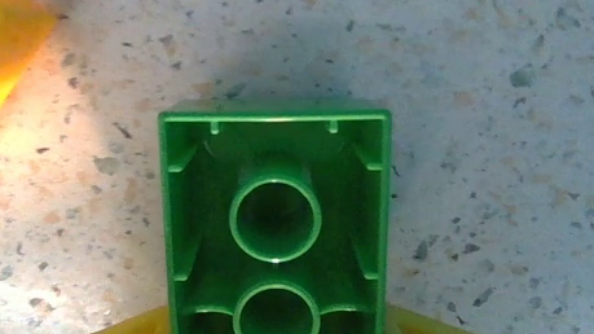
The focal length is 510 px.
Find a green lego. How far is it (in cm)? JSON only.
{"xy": [256, 308], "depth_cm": 8.2}
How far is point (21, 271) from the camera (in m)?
0.098
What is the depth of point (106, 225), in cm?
9.6
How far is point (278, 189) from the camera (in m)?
0.088
